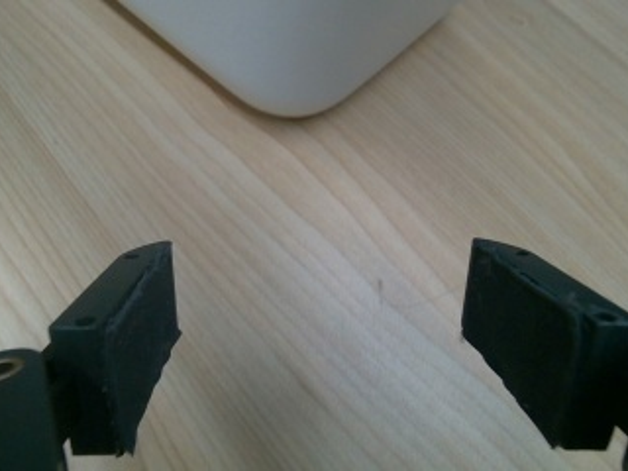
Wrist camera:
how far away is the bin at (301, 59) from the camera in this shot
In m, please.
0.14 m

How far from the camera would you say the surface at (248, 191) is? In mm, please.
165 mm

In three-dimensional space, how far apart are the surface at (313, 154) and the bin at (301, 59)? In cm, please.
5 cm

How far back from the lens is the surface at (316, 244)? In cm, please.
16 cm

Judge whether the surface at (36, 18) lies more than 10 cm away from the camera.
yep

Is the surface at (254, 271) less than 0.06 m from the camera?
nope

